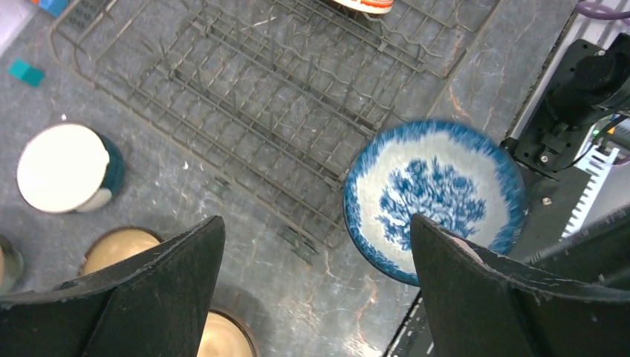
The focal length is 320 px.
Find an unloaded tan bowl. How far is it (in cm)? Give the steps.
Location: (125, 241)
Endpoints: (83, 259), (150, 231)
Span in pixels = sqrt((150 - 83)^2 + (259 - 231)^2) = 73 px
Real span: about 8.3 cm
Depth = focal length * real span / span in pixels = 320 * 8.3 / 73 = 36.4 cm
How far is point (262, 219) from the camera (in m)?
0.426
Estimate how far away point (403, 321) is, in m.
0.400
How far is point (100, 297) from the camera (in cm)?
6.4
